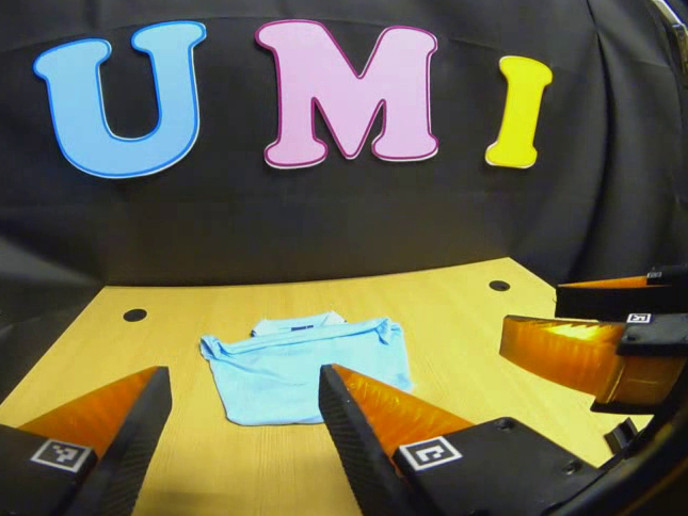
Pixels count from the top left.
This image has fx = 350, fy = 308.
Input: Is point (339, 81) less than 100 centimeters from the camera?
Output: Yes.
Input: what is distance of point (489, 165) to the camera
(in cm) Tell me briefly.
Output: Point (489, 165) sits 74.1 centimeters from the camera.
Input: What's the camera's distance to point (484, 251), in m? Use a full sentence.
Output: From where the picture was taken, point (484, 251) is about 0.871 meters away.
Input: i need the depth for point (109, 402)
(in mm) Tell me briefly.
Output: The camera sees point (109, 402) at a depth of 93 millimeters.
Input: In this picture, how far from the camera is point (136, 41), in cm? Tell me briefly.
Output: Measured from the camera, point (136, 41) is 40.0 centimeters away.
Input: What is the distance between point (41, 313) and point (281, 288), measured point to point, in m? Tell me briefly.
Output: distance from point (41, 313) to point (281, 288) is roughly 0.607 meters
